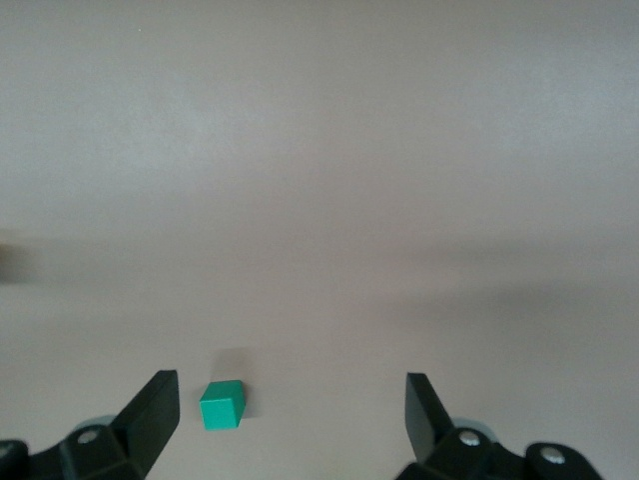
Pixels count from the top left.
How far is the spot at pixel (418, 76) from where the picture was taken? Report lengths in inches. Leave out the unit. 19.8
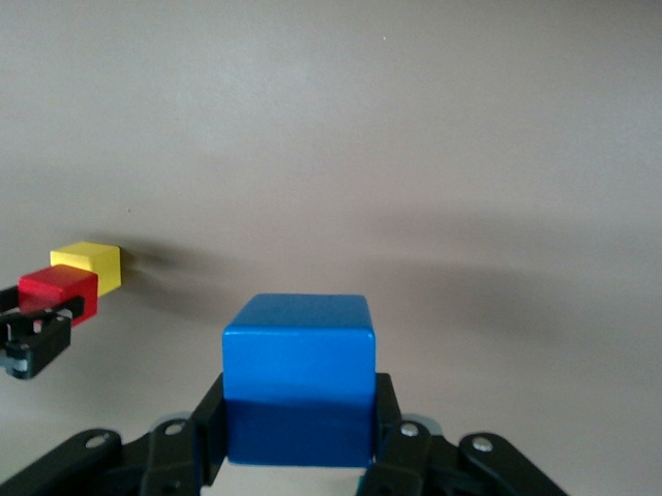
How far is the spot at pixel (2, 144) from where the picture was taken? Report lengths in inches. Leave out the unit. 17.9
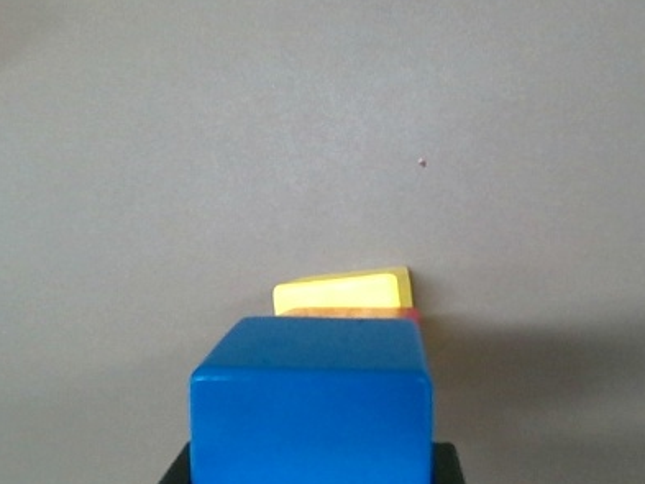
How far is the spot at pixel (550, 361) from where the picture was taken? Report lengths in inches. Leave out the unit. 10.7
